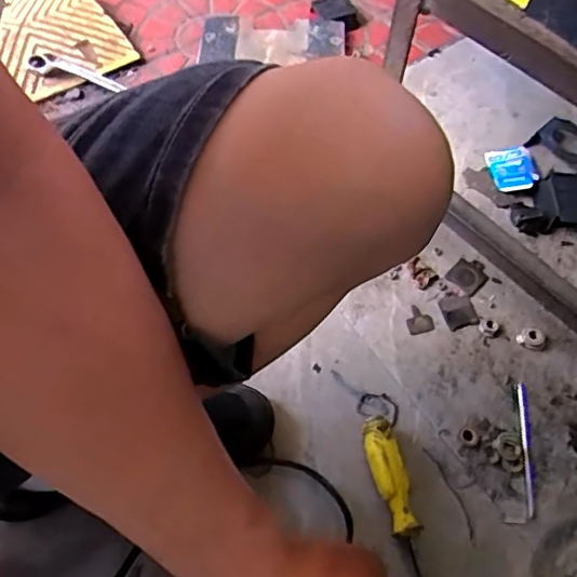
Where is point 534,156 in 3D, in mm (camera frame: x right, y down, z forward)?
(346, -186, 857)

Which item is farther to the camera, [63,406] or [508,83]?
[508,83]

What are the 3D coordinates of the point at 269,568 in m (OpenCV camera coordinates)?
(-0.010, 0.149, 0.322)

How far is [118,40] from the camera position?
0.939 m

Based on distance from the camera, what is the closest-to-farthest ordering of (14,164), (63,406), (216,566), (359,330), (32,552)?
1. (14,164)
2. (63,406)
3. (216,566)
4. (32,552)
5. (359,330)

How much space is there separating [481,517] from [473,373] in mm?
155

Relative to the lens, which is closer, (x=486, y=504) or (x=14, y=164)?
(x=14, y=164)

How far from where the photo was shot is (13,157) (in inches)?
8.95

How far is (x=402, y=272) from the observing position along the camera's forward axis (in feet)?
2.459

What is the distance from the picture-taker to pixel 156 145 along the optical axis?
0.943 feet

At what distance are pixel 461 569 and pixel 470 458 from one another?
0.111 meters

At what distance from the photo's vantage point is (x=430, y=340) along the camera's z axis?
712 millimetres

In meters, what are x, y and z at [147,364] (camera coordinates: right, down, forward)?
(-0.064, 0.035, 0.278)

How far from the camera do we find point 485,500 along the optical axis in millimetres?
629

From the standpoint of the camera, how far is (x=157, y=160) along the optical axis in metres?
0.286

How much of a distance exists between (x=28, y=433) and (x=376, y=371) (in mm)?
470

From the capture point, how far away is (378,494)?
614 mm

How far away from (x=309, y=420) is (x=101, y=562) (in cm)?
24.5

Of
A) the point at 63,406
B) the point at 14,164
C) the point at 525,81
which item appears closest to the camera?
the point at 14,164

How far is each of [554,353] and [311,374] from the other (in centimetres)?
28.9

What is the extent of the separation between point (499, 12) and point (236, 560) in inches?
15.74

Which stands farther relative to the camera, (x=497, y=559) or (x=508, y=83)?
(x=508, y=83)

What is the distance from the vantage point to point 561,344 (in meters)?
0.719
